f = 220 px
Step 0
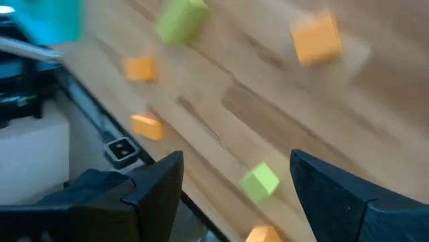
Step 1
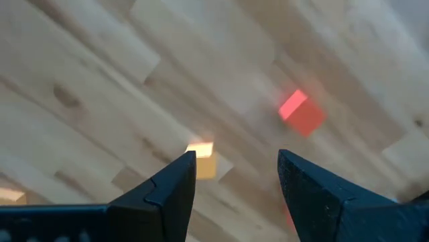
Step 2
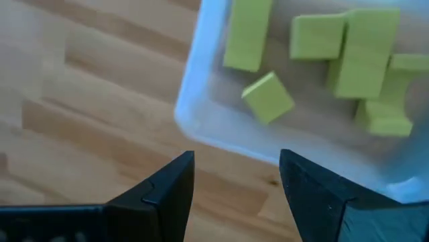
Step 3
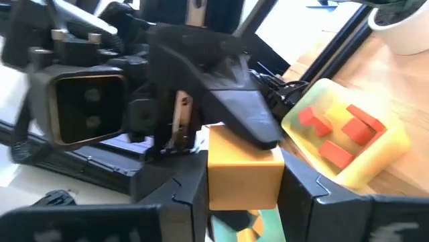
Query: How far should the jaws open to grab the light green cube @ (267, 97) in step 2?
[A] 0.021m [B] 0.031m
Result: B
